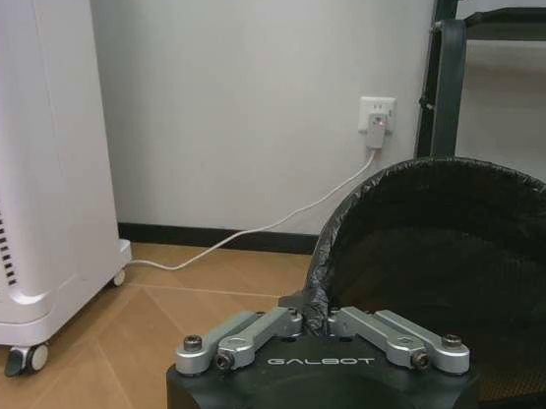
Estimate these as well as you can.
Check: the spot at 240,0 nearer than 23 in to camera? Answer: No
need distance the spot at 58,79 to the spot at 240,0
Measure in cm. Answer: Best guess: 47.8 cm.
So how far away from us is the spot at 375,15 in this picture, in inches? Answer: That's 35.1 in.
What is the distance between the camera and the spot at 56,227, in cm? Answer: 65.7 cm.
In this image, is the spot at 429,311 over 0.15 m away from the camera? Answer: Yes
